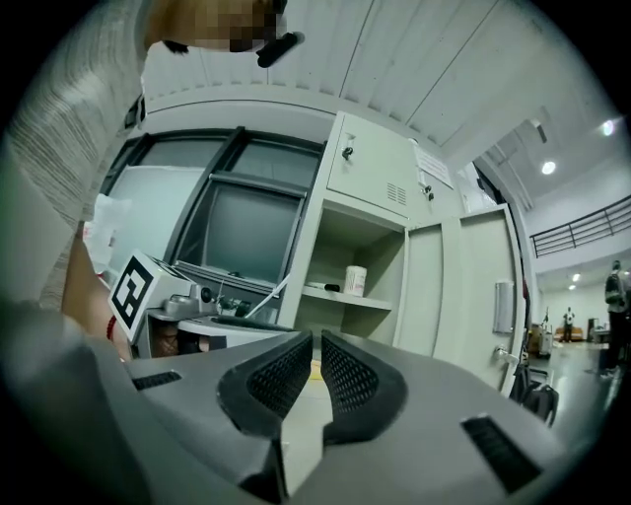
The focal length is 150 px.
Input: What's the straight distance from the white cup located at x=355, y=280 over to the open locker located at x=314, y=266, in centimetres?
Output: 36.4 cm
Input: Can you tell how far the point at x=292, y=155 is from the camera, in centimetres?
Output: Maybe 137.9 cm.
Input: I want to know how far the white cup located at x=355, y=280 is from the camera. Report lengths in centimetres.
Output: 37.2 cm from the camera.
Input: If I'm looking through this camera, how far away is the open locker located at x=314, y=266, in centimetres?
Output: Roughly 72.0 cm from the viewpoint.
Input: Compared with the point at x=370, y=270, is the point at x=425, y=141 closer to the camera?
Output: nope
